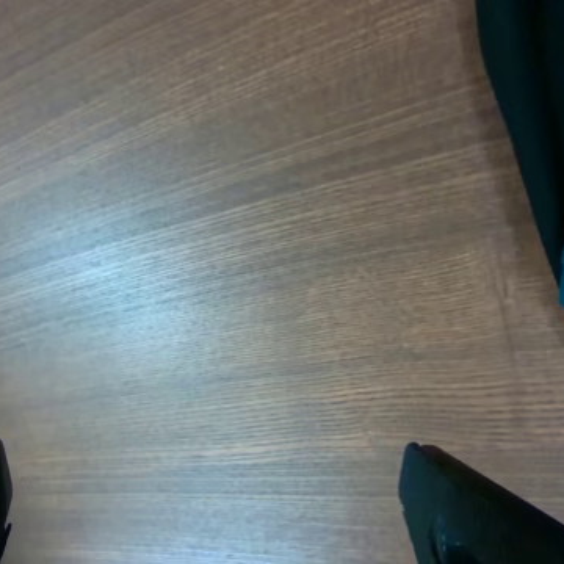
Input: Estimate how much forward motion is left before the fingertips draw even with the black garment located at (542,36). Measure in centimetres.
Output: 16.3 centimetres.
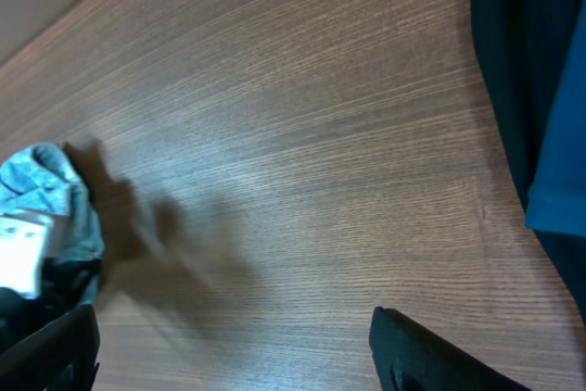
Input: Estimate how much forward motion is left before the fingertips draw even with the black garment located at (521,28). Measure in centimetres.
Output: 15.3 centimetres.
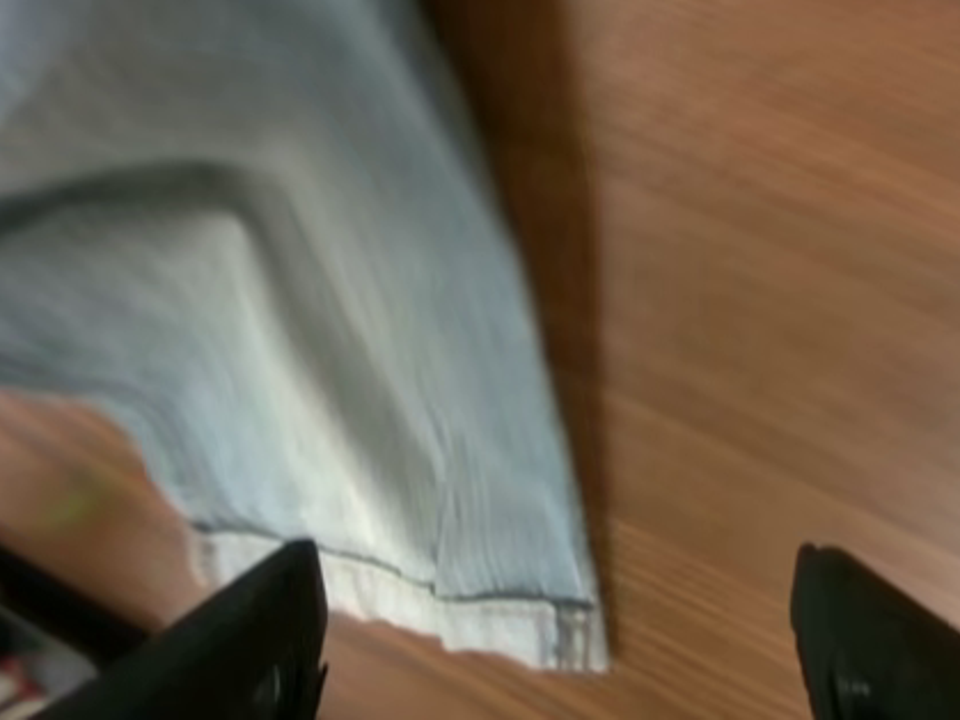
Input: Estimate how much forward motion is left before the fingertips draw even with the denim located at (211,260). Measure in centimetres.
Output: 17.1 centimetres.
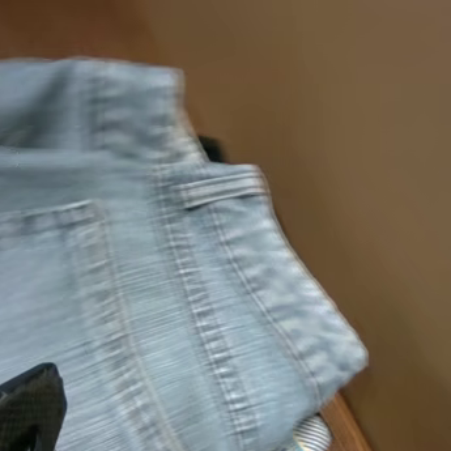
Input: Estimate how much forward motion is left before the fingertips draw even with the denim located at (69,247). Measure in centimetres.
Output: 9.5 centimetres.
